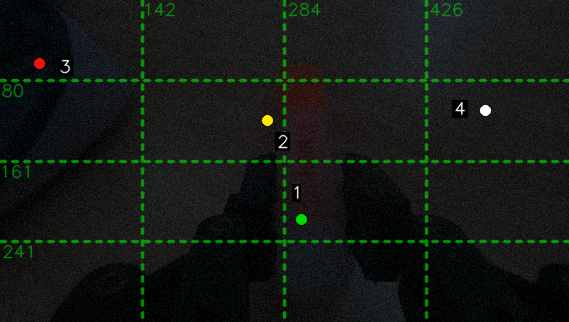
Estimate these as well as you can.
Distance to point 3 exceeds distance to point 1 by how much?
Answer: 10.6 centimeters
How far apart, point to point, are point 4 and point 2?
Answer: 13.2 centimeters
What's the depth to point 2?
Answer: 17.4 centimeters
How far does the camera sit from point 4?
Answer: 17.6 centimeters
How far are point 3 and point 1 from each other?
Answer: 21.3 centimeters
